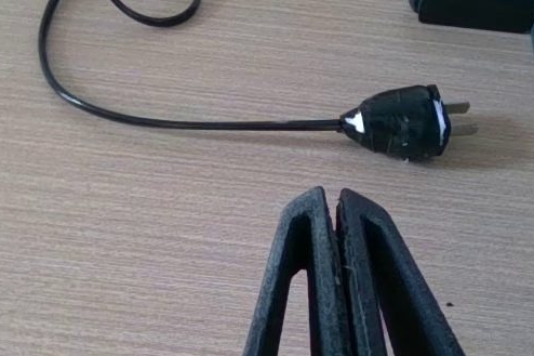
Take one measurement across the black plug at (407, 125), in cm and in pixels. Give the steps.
Physical size ~ 2.5 cm
Edges: (400, 89), (414, 159)
Size in the image = sqrt((414 - 400)**2 + (159 - 89)**2) = 71 px
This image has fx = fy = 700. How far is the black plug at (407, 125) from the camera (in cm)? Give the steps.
Depth = focal length * physical size / size in the image = 700 * 2.5 / 71 = 24.6 cm
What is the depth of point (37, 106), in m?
0.257
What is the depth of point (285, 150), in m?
0.250
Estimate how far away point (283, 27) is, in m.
0.280
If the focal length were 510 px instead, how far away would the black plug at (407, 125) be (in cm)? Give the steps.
Depth = focal length * physical size / size in the image = 510 * 2.5 / 71 = 18.0 cm
